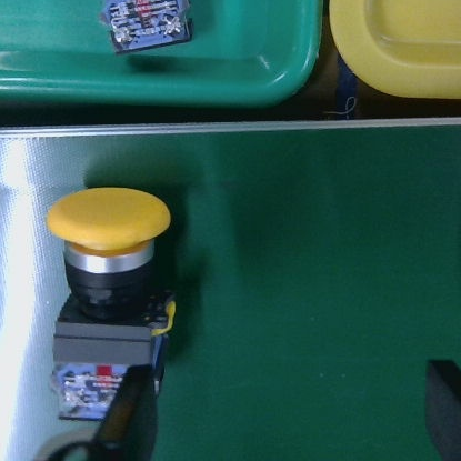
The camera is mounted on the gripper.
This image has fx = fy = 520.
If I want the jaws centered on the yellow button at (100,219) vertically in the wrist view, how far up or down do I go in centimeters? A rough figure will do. Around 5 cm up, I think.
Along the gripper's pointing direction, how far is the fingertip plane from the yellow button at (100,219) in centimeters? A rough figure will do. About 1 cm, forward only.
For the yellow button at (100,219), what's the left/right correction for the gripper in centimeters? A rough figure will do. Maybe 6 cm to the left.
